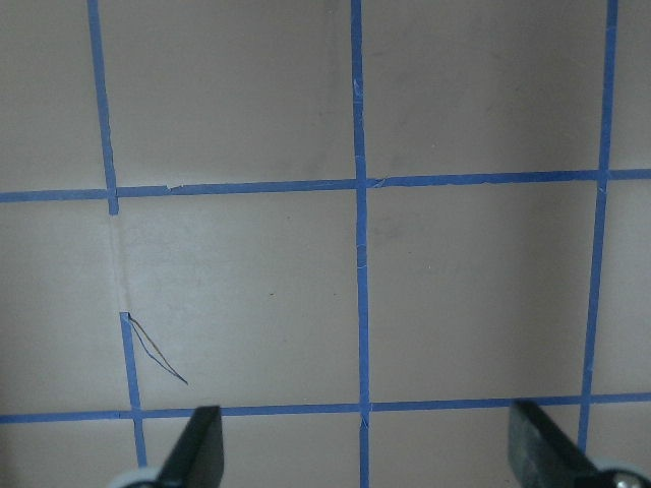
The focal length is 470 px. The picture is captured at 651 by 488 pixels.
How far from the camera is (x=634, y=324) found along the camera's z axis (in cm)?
49.5

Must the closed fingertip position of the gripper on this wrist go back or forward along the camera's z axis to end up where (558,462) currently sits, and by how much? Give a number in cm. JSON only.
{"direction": "back", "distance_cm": 4.7}

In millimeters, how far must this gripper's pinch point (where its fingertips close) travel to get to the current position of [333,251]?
323

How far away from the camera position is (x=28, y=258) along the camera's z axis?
0.480 meters

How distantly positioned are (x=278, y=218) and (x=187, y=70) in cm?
16.3

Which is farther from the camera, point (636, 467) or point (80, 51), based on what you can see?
point (636, 467)

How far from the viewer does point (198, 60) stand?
444 mm

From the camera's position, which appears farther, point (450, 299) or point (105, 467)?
point (105, 467)

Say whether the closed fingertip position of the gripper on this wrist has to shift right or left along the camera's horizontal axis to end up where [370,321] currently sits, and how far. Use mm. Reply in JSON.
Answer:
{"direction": "right", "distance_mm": 33}

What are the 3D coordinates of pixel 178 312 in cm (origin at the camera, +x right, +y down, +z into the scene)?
(-15.5, 7.1, 49.1)

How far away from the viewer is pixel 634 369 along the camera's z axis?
504 mm

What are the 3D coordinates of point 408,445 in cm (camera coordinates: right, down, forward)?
(8.9, 22.2, 52.1)

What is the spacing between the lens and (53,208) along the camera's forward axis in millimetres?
470

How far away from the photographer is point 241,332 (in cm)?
49.5

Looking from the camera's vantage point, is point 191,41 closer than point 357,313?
Yes

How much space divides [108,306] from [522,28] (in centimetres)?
48.9

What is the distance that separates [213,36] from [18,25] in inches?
7.15

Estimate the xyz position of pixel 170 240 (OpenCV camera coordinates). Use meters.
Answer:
(-0.158, -0.004, 0.476)

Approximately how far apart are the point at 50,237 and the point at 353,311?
316 mm

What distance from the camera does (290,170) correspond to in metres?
0.464

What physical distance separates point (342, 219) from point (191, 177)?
15.4 cm

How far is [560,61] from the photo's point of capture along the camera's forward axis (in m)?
0.445

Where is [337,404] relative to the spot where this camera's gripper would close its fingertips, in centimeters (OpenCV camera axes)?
(-0.1, 11.5, 35.1)

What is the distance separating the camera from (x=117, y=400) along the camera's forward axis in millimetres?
509

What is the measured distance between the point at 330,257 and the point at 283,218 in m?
0.062
